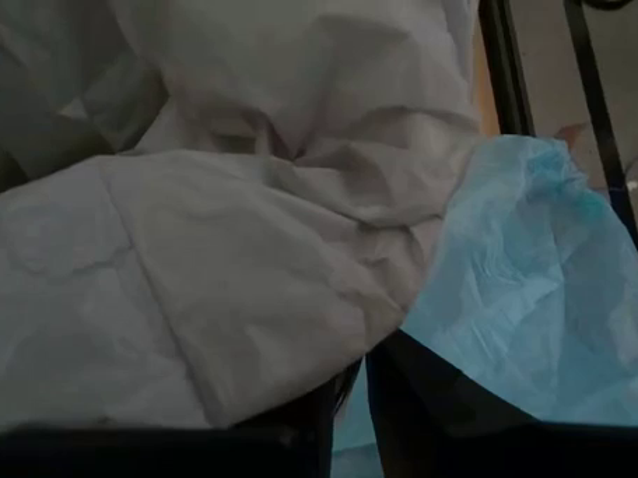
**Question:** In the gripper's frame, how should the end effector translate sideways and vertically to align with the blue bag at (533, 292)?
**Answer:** 105 mm to the right; 42 mm down.

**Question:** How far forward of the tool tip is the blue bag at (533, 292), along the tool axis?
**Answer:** 109 mm.

